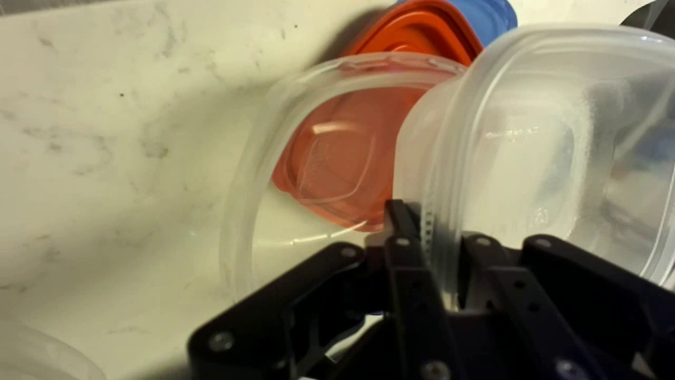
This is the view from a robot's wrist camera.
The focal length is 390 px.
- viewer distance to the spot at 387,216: 6 inches
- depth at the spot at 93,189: 8 inches
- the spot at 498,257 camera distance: 5 inches
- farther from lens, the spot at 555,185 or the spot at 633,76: the spot at 555,185
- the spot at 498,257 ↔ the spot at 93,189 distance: 7 inches
